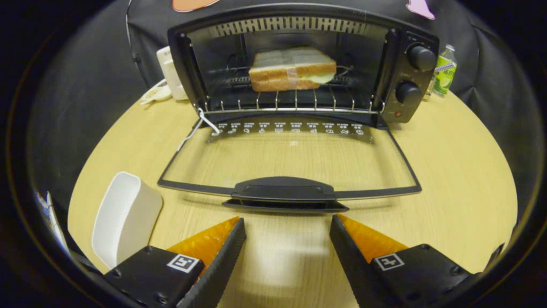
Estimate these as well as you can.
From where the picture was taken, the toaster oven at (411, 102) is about seventeen centimetres away.
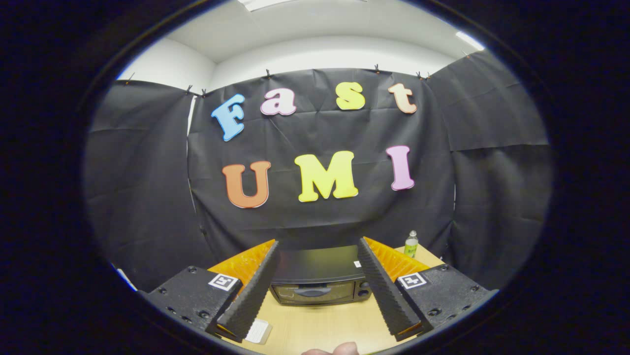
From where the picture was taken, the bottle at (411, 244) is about fifty-six centimetres away.
